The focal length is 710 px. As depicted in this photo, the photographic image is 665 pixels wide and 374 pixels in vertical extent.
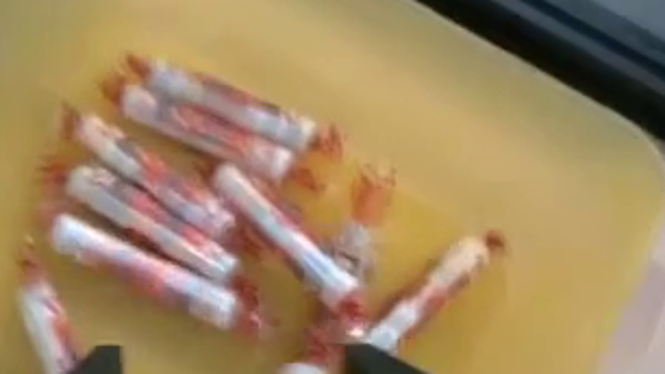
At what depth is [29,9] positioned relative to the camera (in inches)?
10.50

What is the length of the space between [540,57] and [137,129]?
164 millimetres

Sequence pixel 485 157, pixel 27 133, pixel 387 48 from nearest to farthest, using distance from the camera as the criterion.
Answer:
pixel 27 133, pixel 485 157, pixel 387 48

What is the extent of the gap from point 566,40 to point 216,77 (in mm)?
138

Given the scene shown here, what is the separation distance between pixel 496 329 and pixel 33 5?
0.684 feet

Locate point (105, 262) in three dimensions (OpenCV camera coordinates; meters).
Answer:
(-0.073, 0.024, 0.219)

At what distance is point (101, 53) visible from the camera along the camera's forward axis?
0.882 feet

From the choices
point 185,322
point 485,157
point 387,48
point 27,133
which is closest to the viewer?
point 185,322

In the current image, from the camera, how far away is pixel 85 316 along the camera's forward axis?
0.708 feet

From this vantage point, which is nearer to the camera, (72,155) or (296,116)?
(72,155)

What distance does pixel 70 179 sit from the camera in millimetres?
228

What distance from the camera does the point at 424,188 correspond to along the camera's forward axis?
0.27 m

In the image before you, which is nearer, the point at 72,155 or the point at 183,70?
the point at 72,155

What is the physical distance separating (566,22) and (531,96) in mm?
65

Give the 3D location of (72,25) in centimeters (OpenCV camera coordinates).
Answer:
(-10.2, -6.4, 27.1)

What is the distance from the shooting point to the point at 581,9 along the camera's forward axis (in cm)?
32.5

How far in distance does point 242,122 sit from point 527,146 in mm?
100

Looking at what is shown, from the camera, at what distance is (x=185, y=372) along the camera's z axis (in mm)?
215

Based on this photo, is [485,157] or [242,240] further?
[485,157]

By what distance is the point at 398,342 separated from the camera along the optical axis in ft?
0.75

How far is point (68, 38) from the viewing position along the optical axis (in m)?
0.27

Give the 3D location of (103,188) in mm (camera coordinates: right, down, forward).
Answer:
(-76, 0, 227)

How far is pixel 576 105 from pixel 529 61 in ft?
0.25
